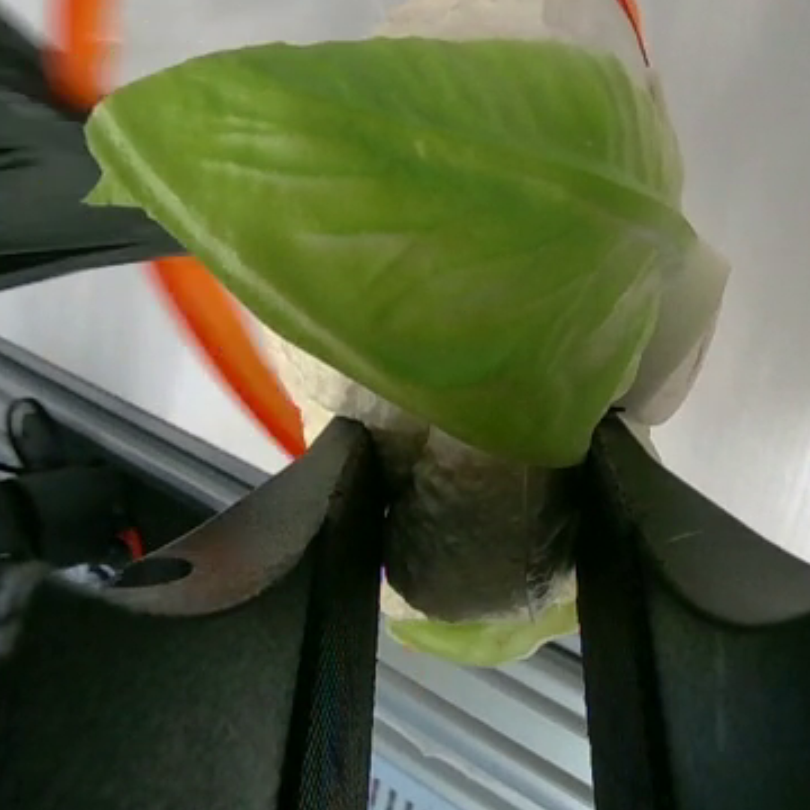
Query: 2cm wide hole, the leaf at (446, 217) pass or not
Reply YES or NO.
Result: NO
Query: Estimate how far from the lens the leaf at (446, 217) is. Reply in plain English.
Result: The depth at the leaf at (446, 217) is 10.0cm.
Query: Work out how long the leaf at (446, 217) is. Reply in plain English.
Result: Lengthwise, the leaf at (446, 217) comes in at around 6.7cm.
